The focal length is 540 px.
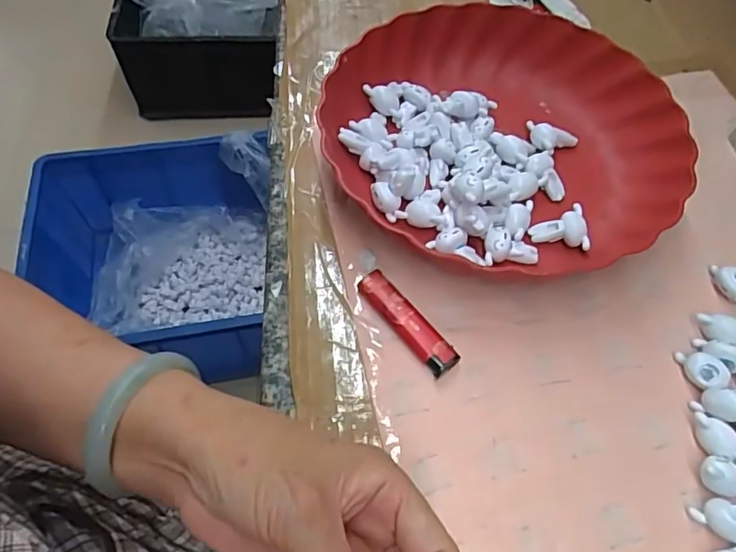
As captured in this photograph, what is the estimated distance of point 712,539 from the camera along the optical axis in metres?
0.275

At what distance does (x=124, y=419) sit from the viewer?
236mm

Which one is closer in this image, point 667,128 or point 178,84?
point 667,128

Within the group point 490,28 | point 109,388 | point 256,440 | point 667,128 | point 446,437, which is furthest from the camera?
point 490,28

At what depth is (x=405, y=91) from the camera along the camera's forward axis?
0.421m

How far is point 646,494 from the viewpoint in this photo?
0.287m

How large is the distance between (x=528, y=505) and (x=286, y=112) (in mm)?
320

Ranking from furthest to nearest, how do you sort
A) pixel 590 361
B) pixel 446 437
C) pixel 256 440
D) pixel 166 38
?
pixel 166 38 → pixel 590 361 → pixel 446 437 → pixel 256 440

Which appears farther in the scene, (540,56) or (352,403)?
(540,56)

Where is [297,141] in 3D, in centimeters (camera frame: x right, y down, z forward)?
(-5.3, -10.2, 41.3)

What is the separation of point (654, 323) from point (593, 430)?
89 mm

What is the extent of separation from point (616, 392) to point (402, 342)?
129 millimetres

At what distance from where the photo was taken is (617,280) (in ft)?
1.171

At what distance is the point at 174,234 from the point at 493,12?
93.3cm

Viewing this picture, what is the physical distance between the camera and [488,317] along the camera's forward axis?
0.338m

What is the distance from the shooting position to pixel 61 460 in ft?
0.843

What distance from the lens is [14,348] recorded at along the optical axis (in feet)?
0.859

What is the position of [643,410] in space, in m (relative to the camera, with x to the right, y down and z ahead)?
(0.159, 0.077, 0.312)

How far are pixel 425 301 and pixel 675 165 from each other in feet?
0.640

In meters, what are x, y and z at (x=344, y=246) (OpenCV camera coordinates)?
(-0.016, -0.020, 0.363)

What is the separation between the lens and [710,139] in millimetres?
446

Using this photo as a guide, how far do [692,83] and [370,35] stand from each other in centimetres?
29.5

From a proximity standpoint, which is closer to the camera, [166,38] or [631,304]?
[631,304]
